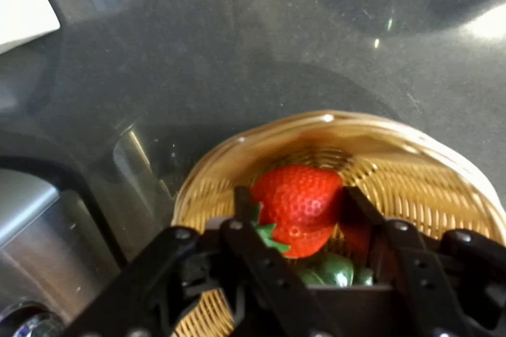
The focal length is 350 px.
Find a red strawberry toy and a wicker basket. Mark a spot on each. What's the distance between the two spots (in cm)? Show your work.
Red strawberry toy: at (299, 206), depth ~ 15.7 cm
Wicker basket: at (335, 116), depth ~ 14.0 cm
Offset across the image ~ 3.9 cm
Depth offset = 15.7 - 14.0 = 1.7 cm
Straight-line distance = sqrt(offset across the image**2 + depth offset**2) = sqrt(3.9**2 + 1.7**2) = 4.3 cm
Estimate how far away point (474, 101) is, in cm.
17.2
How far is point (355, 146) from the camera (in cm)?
17.2
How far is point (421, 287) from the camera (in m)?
0.087
